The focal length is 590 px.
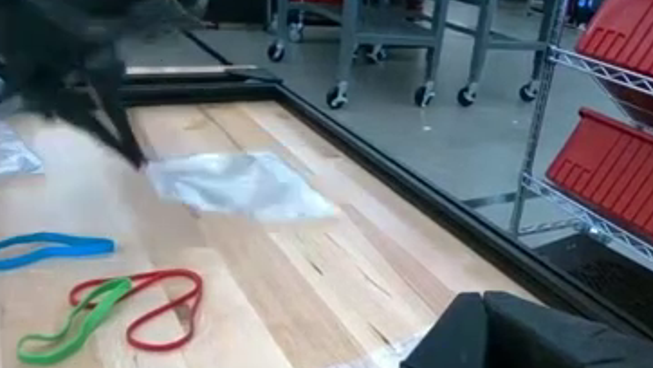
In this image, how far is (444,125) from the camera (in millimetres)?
3294

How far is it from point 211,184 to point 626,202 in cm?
108.3

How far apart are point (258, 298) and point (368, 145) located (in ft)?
0.912

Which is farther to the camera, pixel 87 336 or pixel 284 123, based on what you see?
pixel 284 123

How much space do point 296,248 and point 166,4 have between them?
200 millimetres

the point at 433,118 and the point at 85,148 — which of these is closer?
the point at 85,148

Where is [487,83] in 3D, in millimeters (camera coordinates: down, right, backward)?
(-715, 1152, -4077)

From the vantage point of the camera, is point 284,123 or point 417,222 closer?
point 417,222

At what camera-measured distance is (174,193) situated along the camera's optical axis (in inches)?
20.43

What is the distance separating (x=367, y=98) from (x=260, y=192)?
3180 millimetres

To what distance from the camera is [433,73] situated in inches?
144.50

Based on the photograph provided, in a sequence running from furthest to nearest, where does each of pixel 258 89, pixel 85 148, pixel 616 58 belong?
1. pixel 616 58
2. pixel 258 89
3. pixel 85 148

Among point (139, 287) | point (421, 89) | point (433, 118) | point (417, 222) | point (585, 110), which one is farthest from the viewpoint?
point (421, 89)

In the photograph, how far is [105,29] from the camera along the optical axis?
44.3cm

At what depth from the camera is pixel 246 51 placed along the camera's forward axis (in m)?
4.545

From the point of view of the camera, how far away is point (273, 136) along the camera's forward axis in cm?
67.4

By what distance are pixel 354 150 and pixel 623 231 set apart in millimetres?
929

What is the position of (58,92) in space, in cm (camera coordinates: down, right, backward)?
(-6.3, -18.4, -44.6)

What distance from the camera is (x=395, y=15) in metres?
4.028

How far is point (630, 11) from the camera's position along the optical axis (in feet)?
4.122

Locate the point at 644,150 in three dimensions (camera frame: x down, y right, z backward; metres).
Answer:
(-0.081, 0.744, -1.273)

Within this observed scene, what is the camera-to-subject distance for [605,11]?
131.8cm

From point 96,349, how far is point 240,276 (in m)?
0.102
